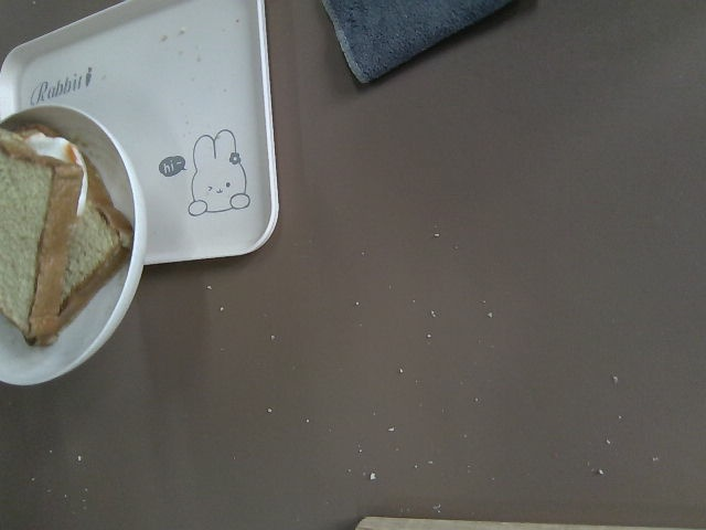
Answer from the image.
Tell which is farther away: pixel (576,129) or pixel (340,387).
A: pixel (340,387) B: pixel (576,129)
A
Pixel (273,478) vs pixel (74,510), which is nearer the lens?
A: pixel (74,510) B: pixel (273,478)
B
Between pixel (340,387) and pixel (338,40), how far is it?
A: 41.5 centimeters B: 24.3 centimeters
B
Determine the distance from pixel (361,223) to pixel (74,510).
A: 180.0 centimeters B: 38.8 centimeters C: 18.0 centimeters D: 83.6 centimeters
B
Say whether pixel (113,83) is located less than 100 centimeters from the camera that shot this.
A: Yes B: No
A
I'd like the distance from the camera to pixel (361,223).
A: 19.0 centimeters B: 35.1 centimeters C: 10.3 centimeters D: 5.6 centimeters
B
